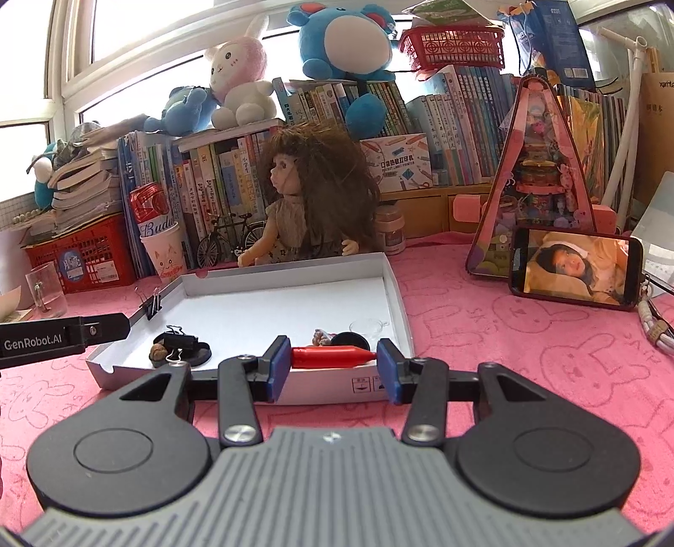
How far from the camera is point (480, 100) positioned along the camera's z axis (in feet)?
1.610

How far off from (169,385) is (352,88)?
1.950 feet

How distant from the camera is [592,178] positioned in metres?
0.436

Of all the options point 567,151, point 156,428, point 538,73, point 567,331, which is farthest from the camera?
point 538,73

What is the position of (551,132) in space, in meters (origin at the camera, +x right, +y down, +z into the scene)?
(0.246, -0.152, 0.267)

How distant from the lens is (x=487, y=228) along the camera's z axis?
0.349m

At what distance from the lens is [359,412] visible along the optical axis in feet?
0.675

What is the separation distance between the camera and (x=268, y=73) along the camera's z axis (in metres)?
0.571

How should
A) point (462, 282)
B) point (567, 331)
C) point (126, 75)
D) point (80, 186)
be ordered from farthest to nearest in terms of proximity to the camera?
1. point (126, 75)
2. point (80, 186)
3. point (462, 282)
4. point (567, 331)

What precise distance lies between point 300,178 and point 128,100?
687mm

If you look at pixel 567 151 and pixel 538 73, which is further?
pixel 538 73

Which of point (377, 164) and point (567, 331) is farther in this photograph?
point (377, 164)

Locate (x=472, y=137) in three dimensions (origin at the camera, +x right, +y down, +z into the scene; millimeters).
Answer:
(261, -243, 509)

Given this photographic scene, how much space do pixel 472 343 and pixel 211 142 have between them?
544 millimetres

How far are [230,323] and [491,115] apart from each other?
577 millimetres

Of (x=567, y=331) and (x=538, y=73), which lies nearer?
(x=567, y=331)

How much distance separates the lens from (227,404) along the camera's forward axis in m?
0.067

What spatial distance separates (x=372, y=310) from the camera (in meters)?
0.338

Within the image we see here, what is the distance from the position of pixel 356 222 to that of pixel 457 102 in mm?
308

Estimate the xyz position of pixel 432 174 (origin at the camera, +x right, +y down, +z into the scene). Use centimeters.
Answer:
(17.5, -16.4, 51.7)

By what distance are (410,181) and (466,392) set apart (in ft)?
1.597

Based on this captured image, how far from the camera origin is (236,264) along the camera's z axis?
558 millimetres

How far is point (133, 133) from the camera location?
1.609 ft
